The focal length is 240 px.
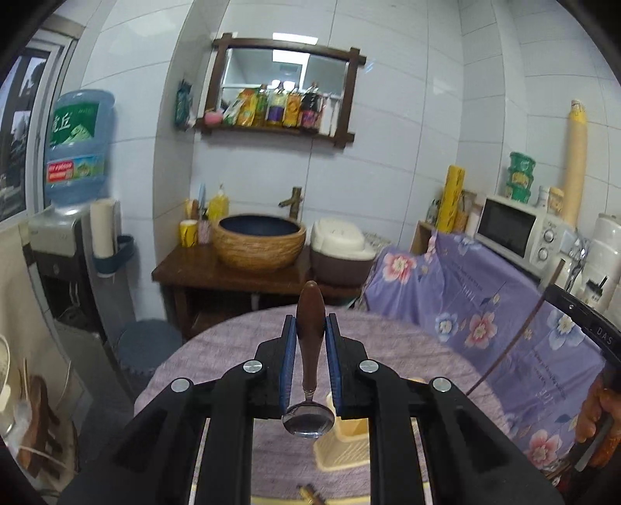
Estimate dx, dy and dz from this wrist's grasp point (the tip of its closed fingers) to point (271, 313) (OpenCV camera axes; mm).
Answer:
(-109, 110, 511)

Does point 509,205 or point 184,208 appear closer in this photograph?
point 509,205

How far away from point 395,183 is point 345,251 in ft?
2.23

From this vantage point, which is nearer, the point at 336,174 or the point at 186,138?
the point at 186,138

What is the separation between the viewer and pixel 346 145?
42.10 inches

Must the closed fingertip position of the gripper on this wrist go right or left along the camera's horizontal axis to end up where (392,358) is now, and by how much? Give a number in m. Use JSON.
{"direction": "right", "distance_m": 0.202}

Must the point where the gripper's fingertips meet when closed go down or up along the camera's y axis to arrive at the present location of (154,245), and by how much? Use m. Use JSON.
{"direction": "up", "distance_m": 0.091}

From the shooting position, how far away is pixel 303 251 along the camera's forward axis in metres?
1.09

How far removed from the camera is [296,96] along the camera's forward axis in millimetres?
886

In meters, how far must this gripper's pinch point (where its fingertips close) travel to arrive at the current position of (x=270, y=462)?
0.32

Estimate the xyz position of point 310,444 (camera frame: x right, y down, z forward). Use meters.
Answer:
(-0.001, 0.305, 0.311)

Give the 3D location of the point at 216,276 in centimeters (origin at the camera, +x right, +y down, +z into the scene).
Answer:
(-33.3, 5.6, 79.1)

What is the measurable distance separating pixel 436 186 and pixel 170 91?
1430 mm

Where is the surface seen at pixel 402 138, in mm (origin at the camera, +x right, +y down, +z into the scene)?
(495, -660, 1103)

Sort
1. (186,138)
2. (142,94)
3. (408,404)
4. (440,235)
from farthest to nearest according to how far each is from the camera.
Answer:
1. (440,235)
2. (186,138)
3. (142,94)
4. (408,404)

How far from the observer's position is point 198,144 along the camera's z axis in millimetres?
979

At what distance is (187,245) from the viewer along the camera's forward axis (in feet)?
3.23

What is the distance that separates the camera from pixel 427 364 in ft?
1.66

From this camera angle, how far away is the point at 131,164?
620mm

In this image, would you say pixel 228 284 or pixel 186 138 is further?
pixel 186 138

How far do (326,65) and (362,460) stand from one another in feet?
4.76

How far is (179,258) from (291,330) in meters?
0.93

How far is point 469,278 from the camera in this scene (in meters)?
0.88

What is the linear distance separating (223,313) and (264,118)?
903 mm

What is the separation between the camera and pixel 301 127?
93.8 centimetres

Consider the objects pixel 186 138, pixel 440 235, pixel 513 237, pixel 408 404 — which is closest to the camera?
pixel 408 404

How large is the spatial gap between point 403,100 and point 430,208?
25.72 inches
